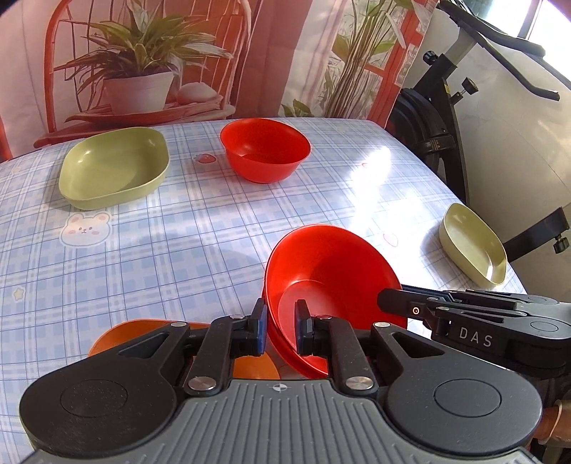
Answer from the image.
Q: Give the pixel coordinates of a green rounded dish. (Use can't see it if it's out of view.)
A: (114, 168)
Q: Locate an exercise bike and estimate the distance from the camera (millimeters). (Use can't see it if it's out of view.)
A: (446, 107), 595 mm
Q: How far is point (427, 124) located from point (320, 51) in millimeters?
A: 414
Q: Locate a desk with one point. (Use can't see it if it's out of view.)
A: (178, 228)
